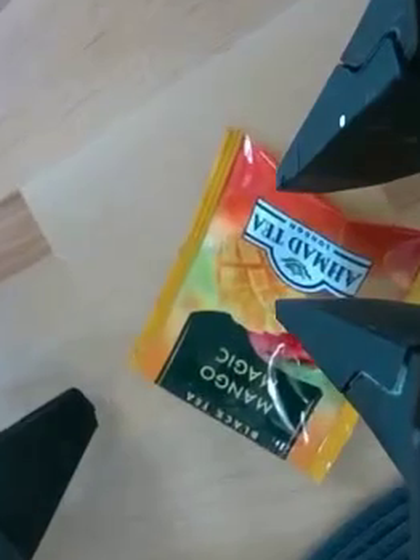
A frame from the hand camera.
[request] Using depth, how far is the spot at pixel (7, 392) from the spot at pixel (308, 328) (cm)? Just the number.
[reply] 12.0
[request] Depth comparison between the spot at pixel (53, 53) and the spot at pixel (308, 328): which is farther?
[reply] spot at pixel (53, 53)
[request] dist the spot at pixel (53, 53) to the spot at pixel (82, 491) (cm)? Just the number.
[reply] 13.3
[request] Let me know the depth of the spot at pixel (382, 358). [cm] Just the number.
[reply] 6.3
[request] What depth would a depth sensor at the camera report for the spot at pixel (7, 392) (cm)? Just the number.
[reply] 16.9
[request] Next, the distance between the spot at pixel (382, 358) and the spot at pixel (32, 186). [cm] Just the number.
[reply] 11.4
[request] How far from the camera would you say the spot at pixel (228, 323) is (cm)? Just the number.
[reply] 13.7
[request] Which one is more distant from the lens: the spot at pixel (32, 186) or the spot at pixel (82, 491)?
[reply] spot at pixel (82, 491)
